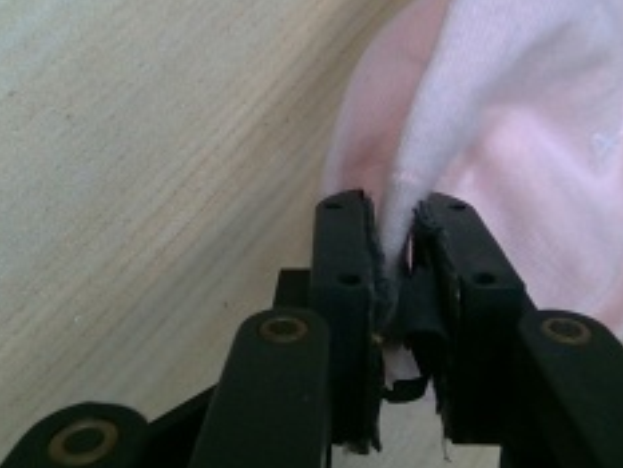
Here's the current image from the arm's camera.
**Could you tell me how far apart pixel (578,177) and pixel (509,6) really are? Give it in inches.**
roughly 1.4 inches

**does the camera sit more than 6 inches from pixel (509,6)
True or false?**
false

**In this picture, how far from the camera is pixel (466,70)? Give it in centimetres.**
roughly 9.5 centimetres

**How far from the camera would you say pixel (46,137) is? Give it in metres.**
roughly 0.104 metres

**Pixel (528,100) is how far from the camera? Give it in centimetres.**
roughly 10.5 centimetres

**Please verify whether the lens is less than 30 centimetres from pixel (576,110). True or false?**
true

